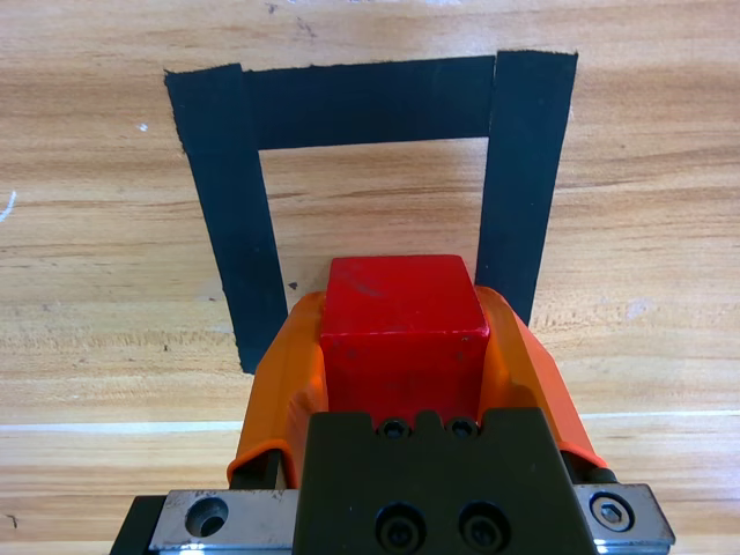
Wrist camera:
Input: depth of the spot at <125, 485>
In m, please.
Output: It's about 0.209 m away.
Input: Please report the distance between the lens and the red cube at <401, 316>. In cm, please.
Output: Maybe 11.7 cm.
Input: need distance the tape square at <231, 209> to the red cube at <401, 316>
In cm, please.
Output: It comes to 5.9 cm.
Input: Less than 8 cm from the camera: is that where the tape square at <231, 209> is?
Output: Nope
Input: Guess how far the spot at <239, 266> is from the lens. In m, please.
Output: The spot at <239, 266> sits about 0.144 m away.
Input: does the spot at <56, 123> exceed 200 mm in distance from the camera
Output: Nope
